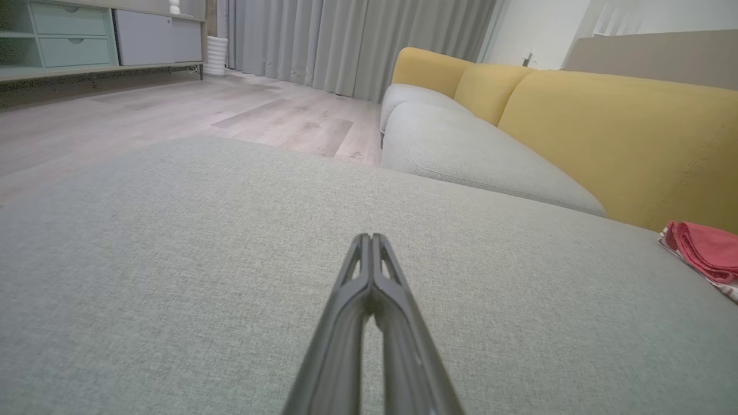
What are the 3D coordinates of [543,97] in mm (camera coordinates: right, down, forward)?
(752, -542, 1198)

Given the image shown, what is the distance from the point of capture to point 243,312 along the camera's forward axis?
185mm

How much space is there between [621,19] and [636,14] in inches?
3.17

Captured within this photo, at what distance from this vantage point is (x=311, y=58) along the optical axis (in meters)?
3.349

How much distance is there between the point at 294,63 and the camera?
133.38 inches

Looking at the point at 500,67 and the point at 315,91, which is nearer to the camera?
the point at 500,67

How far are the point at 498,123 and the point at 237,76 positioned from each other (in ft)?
9.411

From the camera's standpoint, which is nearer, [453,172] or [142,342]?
[142,342]

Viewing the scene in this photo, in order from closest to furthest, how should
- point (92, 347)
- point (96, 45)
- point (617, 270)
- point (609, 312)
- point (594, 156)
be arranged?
point (92, 347) < point (609, 312) < point (617, 270) < point (594, 156) < point (96, 45)

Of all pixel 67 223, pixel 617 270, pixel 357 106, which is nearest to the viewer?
pixel 67 223

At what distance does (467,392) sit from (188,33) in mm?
3048

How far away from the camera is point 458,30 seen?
10.254 ft

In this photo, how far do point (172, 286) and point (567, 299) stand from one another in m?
0.327

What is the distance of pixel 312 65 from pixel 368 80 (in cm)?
70.5

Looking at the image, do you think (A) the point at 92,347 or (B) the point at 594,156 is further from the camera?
(B) the point at 594,156

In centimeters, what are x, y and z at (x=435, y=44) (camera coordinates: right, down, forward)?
(75.0, -205.9, 320.5)

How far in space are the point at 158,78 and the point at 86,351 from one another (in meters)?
2.967

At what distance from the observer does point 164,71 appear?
2.503 meters

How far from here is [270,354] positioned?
16.8cm

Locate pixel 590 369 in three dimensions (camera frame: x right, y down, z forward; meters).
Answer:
(0.163, 0.110, 0.203)

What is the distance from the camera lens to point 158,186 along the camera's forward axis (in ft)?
0.948

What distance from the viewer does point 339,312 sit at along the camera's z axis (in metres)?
0.069

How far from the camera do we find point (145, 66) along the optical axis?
6.126 ft
